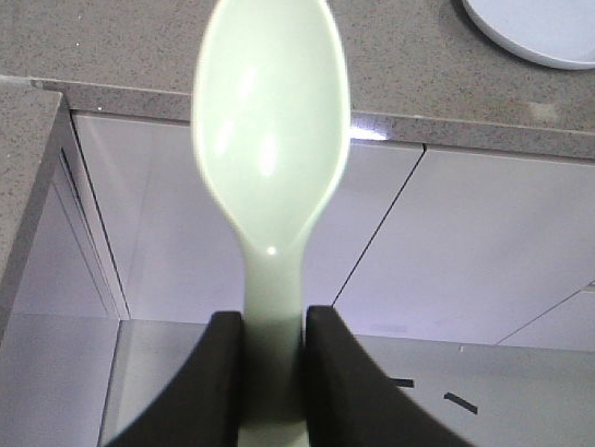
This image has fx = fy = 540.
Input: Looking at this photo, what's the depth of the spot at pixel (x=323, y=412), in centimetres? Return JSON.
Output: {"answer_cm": 9.3}
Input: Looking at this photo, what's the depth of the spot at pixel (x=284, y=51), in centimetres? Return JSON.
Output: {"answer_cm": 13.5}
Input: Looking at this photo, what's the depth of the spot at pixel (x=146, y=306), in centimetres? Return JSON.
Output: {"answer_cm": 106.3}
